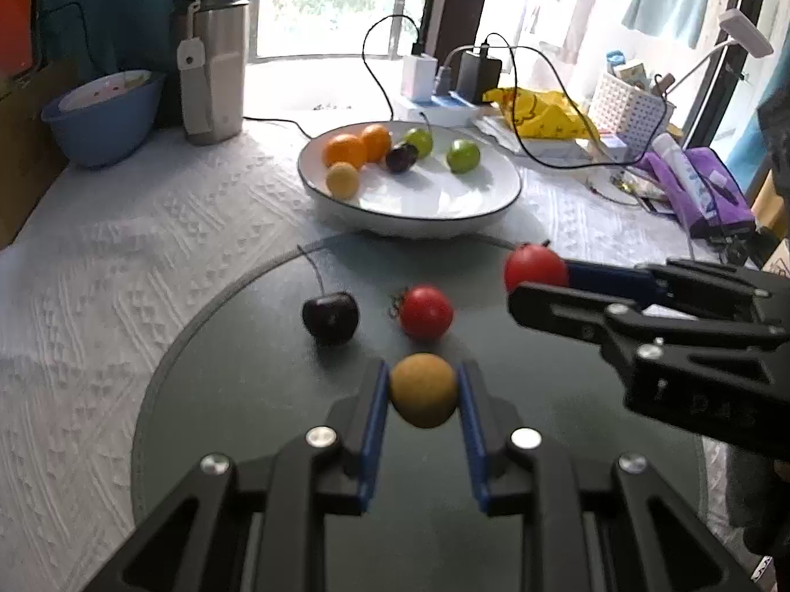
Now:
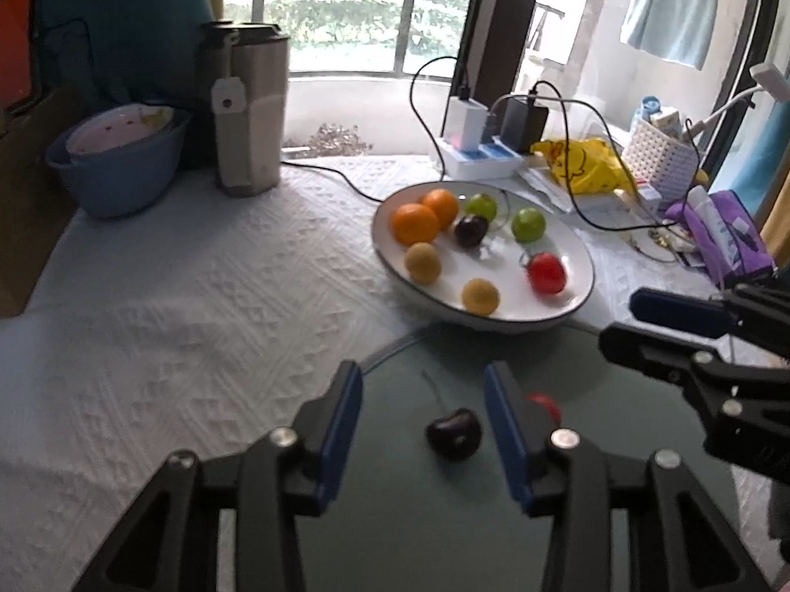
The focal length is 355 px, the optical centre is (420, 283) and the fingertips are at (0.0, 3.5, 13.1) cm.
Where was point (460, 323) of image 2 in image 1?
[366, 228]
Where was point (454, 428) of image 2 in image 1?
[328, 307]
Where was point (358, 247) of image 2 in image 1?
[294, 176]
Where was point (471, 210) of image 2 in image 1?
[403, 140]
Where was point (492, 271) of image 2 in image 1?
[416, 191]
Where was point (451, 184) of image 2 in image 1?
[390, 123]
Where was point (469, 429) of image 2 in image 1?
[343, 310]
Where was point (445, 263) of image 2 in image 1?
[368, 183]
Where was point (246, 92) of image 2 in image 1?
[205, 50]
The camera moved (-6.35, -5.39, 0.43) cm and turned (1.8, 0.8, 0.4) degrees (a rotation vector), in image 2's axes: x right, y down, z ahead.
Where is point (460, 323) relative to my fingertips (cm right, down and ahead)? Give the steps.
Same point in image 1: (366, 228)
Lens distortion: small
Without the rotation = (366, 228) rotated by (-1.8, -0.8, -0.4) degrees = (361, 240)
Parallax in x = 361 - 460 = -99 px
Pixels from centre = 361 - 420 = -59 px
Depth = (focal length * move right - pixels from centre * move ahead) / parallax = (355 * (-6.35) - (-59) * 0.43) / (-99) = (-2254.25 - (-25.37)) / (-99) = -2228.88 / (-99) = 22.5 cm
Right of the camera = (x - centre x) * depth / focal length = (460 - 420) * 22.5 / 355 = 2.5 cm
Down from the camera = (y - centre y) * depth / focal length = (323 - 283) * 22.5 / 355 = 2.5 cm
From the fingertips = (right, down, depth) - fingertips = (2.5, 2.5, 22.5) - (0.0, 3.5, 13.1) = (2.5, -1.0, 9.4) cm
Would the fingertips close on that exact spot? no
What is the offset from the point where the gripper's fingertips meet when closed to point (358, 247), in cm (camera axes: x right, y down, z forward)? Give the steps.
Same point in image 1: (294, 176)
Lens distortion: too large to triangulate
Estimated depth: about 28.0 cm
Right of the camera = (x - centre x) * depth / focal length = (358 - 420) * 28.0 / 355 = -4.9 cm
Down from the camera = (y - centre y) * depth / focal length = (247 - 283) * 28.0 / 355 = -2.8 cm
From the fingertips = (right, down, depth) - fingertips = (-4.9, -2.8, 28.0) - (0.0, 3.5, 13.1) = (-4.9, -6.3, 14.9) cm
Would the fingertips close on that exact spot? no
